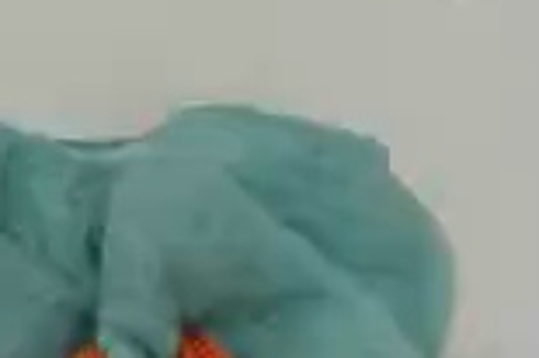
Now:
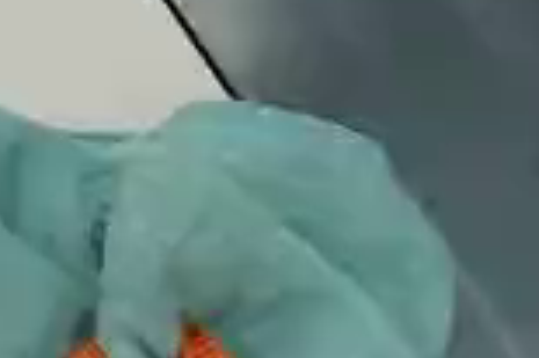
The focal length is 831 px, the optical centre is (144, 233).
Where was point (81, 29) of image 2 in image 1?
out of view
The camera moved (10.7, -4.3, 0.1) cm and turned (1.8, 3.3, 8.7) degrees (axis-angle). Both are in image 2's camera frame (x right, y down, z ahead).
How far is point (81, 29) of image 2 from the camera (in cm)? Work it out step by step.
Same point in image 1: out of view, so can't triangulate
Estimated depth ~ 26.3 cm
